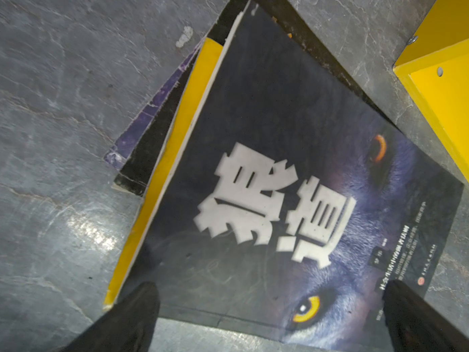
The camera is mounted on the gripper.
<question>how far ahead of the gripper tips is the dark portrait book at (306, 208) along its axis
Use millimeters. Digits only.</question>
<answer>49</answer>
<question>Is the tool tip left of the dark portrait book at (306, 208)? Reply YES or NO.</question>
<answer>YES</answer>
